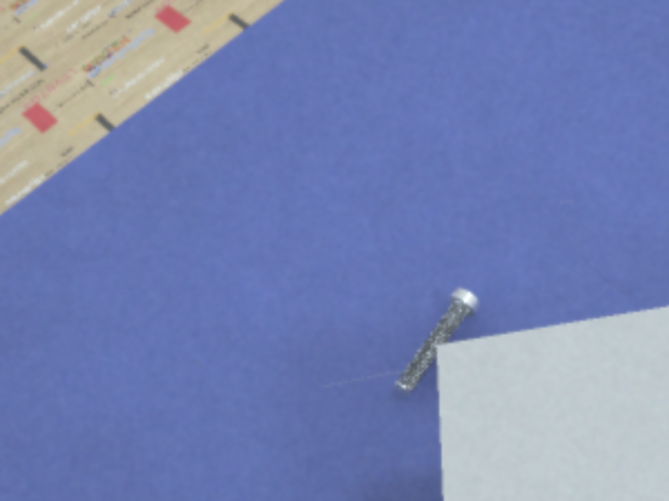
[request] What is the true 3D distance from pixel (x=50, y=228) to the bolt at (x=438, y=335)? Report lengths in inches. Round it.
[reply] 6
[request] At what distance from the camera does pixel (x=253, y=177) appear? Report lengths in inches. Round it.
[reply] 16
[request] Tell me if pixel (x=50, y=228) is farther away than the bolt at (x=438, y=335).
[reply] Yes.
[request] Farther one, pixel (x=210, y=415) or pixel (x=18, y=257)?
[reply] pixel (x=18, y=257)
[request] What distance separates pixel (x=204, y=417) from the camera? Report lengths in inches. Round it.
[reply] 14
[request] Measure how far pixel (x=18, y=257) and pixel (x=253, y=177) are from each other. Report lengths in inches. Round it.
[reply] 3
[request] Please report the distance between the lens and pixel (x=382, y=85). Report lengths in inches. Round it.
[reply] 17
[request] Please compute the straight-line distance between pixel (x=382, y=85) and pixel (x=210, y=415). Report lengths in inches. Round it.
[reply] 5
